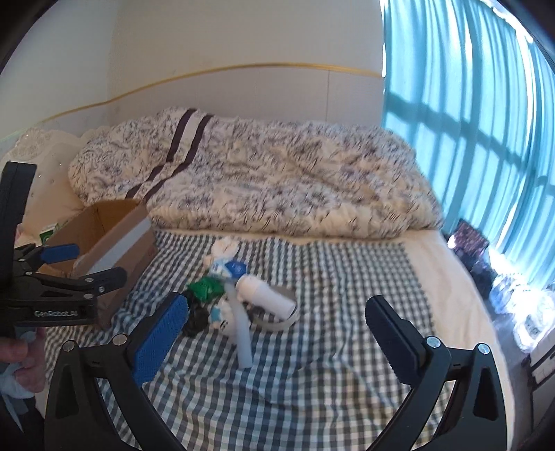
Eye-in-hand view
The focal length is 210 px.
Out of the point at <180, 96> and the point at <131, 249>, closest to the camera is the point at <131, 249>.
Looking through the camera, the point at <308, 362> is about 27.2cm away.
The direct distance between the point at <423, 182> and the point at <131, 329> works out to 81.8cm.
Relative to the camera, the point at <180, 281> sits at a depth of 41.2cm.
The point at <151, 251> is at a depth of 45.2cm.
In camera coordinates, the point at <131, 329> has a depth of 28.8cm.
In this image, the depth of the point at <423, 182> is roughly 53.5cm.
